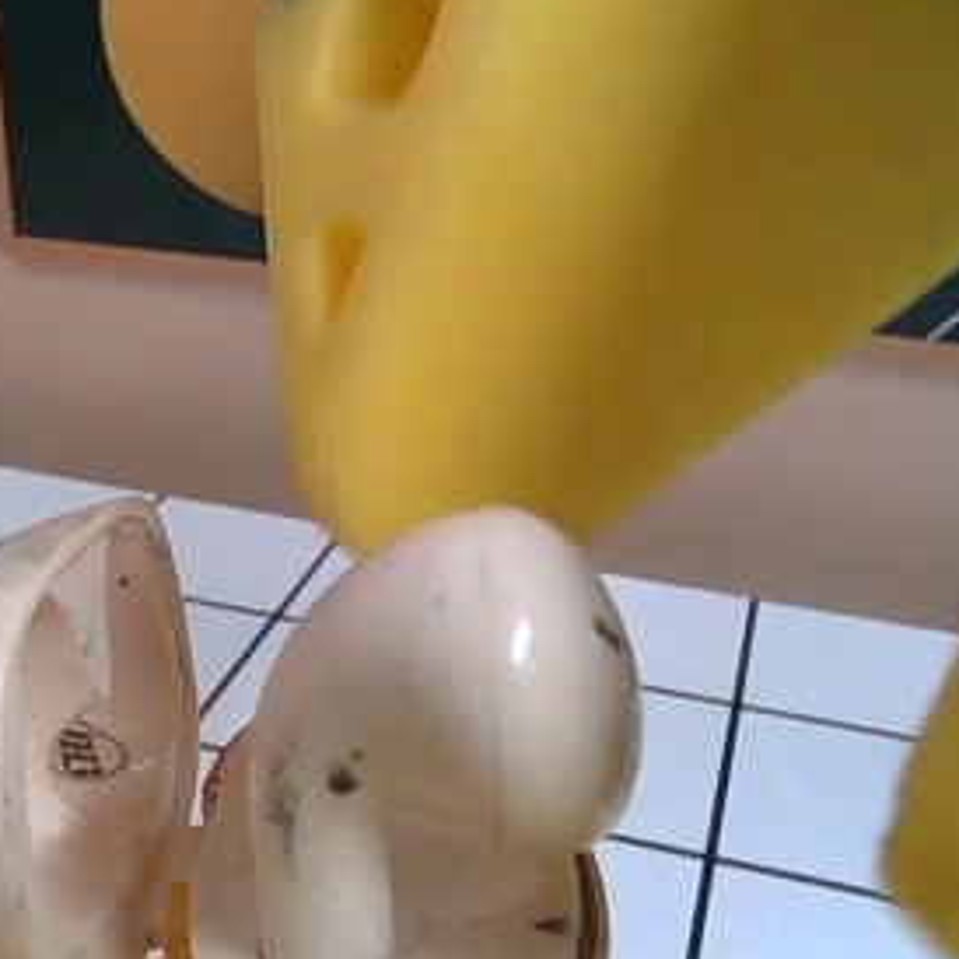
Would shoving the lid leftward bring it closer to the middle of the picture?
no
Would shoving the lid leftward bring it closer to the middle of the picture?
no
